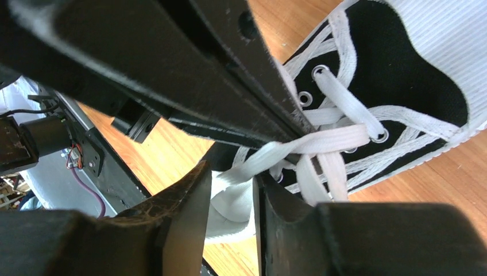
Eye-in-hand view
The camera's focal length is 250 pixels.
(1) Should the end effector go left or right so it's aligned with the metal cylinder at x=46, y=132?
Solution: left
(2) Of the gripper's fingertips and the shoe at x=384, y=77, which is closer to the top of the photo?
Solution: the shoe at x=384, y=77
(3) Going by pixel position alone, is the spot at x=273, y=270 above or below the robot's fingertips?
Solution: below
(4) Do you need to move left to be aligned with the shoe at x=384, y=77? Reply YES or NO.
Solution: NO
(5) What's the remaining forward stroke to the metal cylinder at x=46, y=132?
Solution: about 18.1 cm
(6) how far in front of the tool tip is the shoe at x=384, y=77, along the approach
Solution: about 1.6 cm
